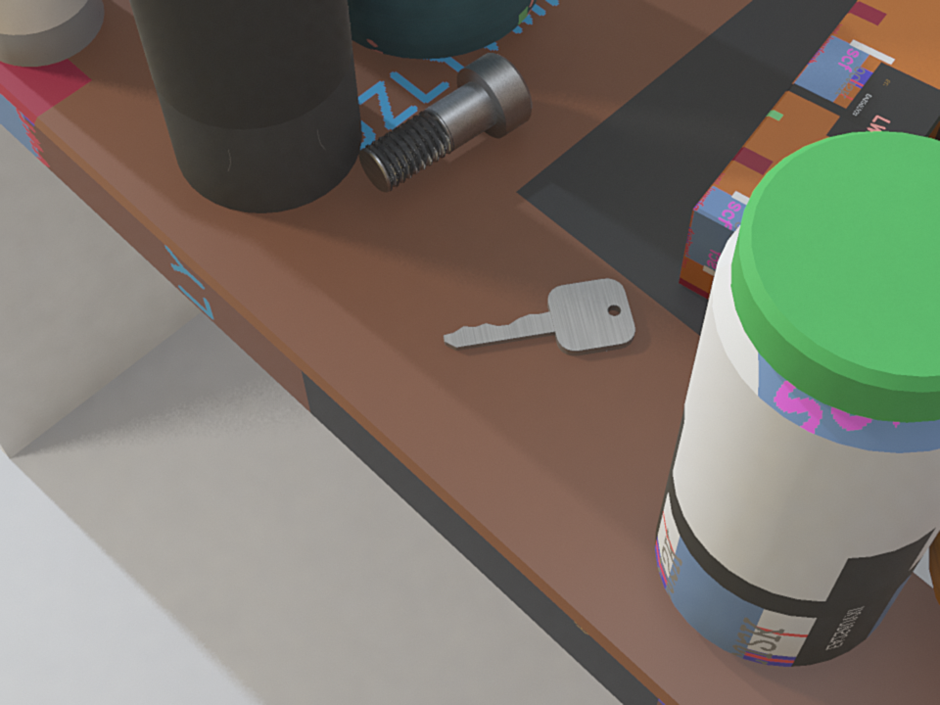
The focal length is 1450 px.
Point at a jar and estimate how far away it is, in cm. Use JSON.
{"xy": [813, 407], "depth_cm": 26.6}
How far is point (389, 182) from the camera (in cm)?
43.6
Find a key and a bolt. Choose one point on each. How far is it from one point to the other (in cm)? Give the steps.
Key: at (565, 320), depth: about 42.2 cm
Bolt: at (451, 121), depth: about 44.2 cm
Gap across the image: about 7.0 cm
Depth gap = 44.2 - 42.2 = 2.0 cm
Straight-line distance = sqrt(gap across the image^2 + depth gap^2) = sqrt(7.0^2 + 2.0^2) = 7.3 cm
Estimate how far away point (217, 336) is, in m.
1.235
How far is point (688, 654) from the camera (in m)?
0.373
